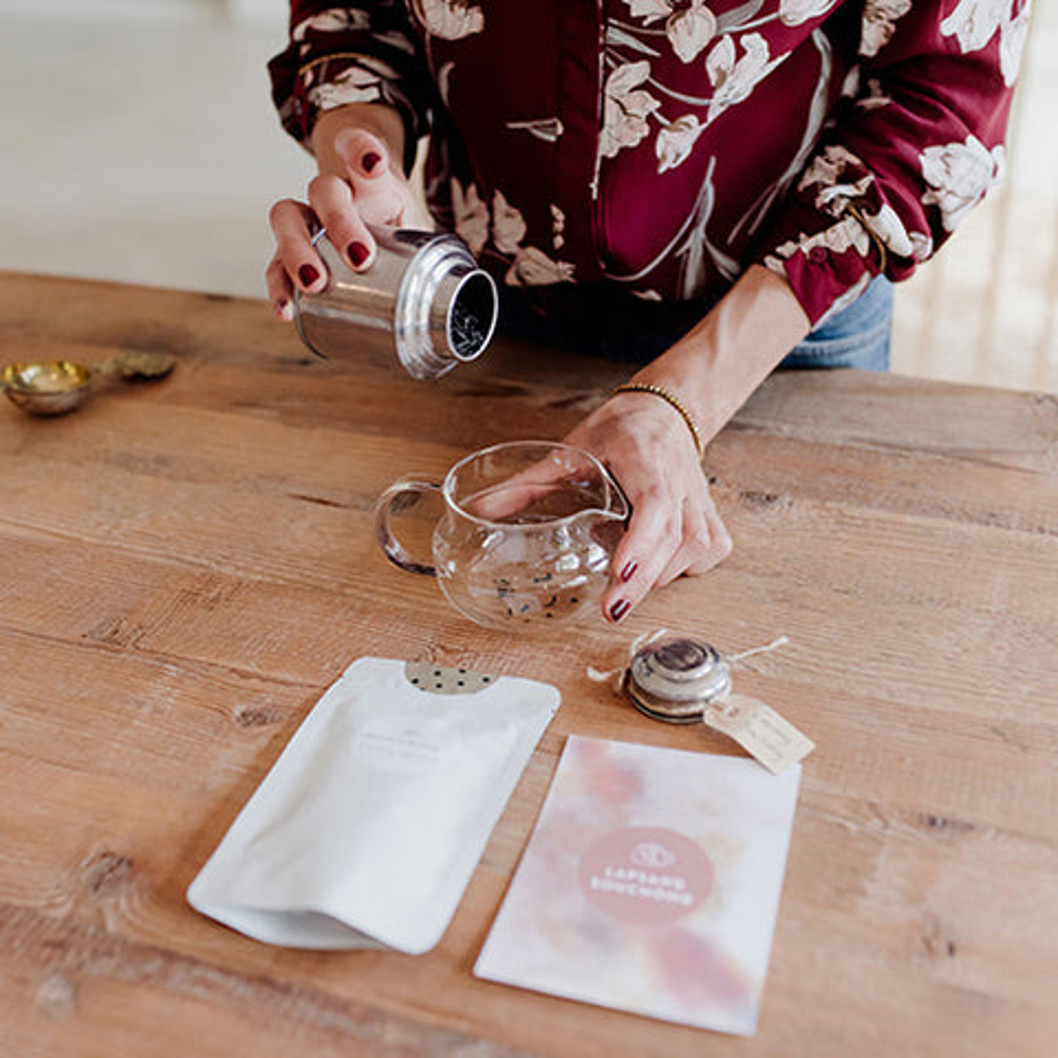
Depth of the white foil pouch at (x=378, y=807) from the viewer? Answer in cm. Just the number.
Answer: 87.3
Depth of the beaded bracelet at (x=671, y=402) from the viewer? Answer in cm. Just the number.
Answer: 109.6
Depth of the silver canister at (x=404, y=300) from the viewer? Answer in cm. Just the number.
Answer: 99.9
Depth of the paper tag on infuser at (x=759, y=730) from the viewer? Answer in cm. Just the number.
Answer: 91.4
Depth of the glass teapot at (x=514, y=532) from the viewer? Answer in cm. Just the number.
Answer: 97.2
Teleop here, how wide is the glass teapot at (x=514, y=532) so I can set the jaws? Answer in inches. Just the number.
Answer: 4.8
